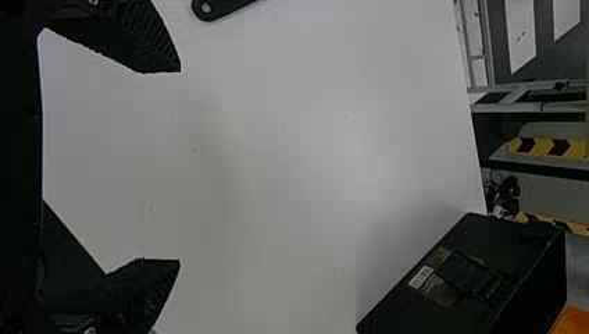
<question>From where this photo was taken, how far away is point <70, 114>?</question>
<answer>243 millimetres</answer>
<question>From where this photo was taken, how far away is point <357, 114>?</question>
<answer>409 millimetres</answer>
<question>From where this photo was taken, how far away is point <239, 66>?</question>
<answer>313 millimetres</answer>
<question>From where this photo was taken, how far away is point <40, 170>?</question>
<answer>92 millimetres</answer>
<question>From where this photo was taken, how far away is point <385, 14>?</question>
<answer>411 millimetres</answer>
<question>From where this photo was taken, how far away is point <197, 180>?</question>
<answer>306 millimetres</answer>
